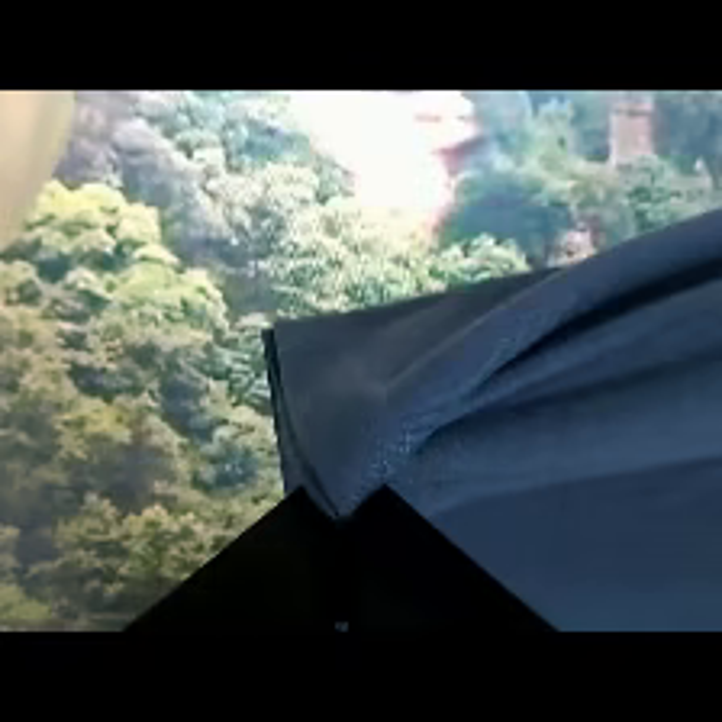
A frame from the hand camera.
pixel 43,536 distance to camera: 29.8 centimetres
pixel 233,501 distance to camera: 29.5 centimetres
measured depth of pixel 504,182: 25.9 centimetres
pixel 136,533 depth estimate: 29.9 centimetres
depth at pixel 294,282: 26.8 centimetres
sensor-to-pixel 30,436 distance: 28.4 centimetres
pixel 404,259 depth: 26.7 centimetres
